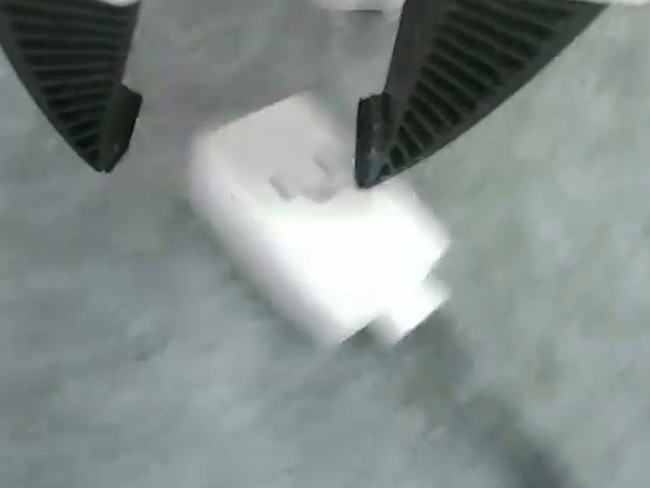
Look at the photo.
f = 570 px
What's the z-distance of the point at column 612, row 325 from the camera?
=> Looks like 0.111 metres.
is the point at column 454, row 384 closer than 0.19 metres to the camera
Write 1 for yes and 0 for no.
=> 1
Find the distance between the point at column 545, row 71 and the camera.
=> Estimated at 0.128 metres.
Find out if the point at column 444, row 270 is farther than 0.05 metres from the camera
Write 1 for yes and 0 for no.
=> 1
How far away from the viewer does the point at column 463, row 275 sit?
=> That's 0.118 metres.
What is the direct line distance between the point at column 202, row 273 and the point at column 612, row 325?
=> About 0.085 metres, straight-line.
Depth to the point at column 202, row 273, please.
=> Around 0.127 metres.
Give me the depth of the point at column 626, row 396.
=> Its depth is about 0.107 metres.
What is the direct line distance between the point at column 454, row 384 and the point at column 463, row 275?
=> The distance is about 0.022 metres.
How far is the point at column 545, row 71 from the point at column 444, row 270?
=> approx 0.050 metres
